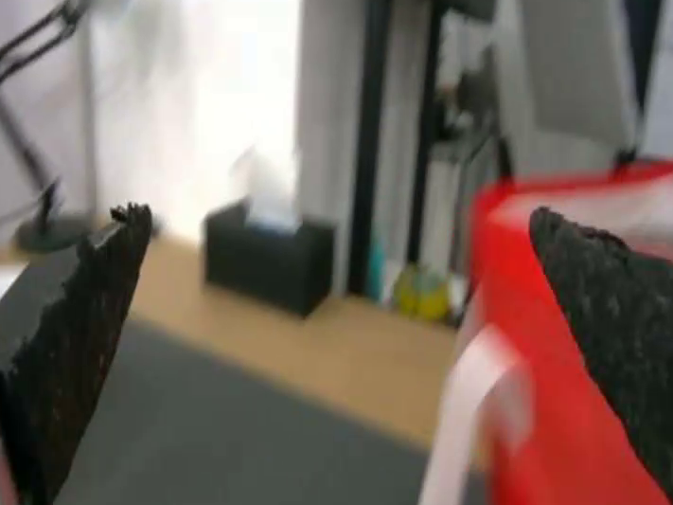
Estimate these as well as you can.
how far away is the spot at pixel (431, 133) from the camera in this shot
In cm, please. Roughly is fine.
141 cm.
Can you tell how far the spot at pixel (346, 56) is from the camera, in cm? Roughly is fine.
95 cm.
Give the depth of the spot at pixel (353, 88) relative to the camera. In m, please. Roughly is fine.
1.00 m.
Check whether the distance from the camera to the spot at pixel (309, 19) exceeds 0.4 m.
Yes.
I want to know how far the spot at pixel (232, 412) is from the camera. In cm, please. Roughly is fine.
55 cm.
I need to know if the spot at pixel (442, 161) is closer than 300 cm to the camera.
Yes.
